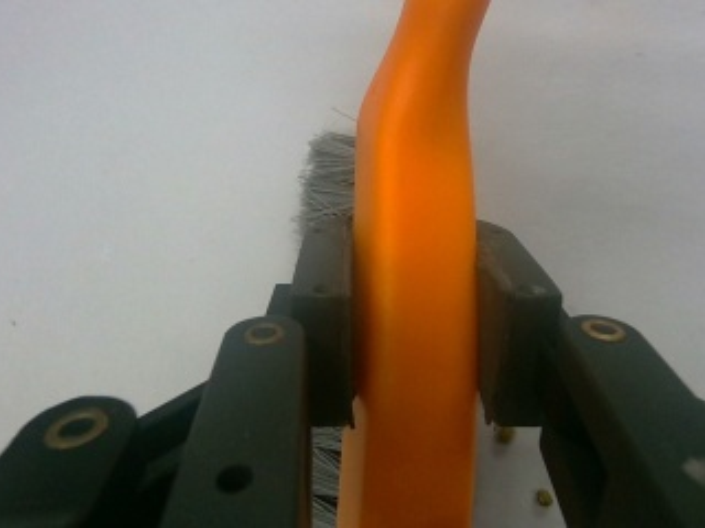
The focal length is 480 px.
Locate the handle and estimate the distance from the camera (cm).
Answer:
(415, 221), 8.3 cm

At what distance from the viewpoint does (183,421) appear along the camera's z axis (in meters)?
0.07

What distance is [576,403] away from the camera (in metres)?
0.06

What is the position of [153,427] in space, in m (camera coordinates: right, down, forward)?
(-0.027, 0.022, 0.065)

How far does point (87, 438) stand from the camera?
58 millimetres

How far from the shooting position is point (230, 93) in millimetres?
183

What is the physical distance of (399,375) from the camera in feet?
0.27

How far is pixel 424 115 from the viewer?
0.08m

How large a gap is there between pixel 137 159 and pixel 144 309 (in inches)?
2.39

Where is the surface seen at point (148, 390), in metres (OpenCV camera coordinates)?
(-0.067, 0.042, 0.159)

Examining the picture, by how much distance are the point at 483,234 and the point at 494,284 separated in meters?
0.02

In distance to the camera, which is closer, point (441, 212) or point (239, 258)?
point (441, 212)

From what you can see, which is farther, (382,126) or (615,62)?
(615,62)

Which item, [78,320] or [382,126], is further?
[78,320]

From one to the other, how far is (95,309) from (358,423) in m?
0.13

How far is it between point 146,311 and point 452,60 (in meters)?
0.13

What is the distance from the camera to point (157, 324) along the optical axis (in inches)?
6.50

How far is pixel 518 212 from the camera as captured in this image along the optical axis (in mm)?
138
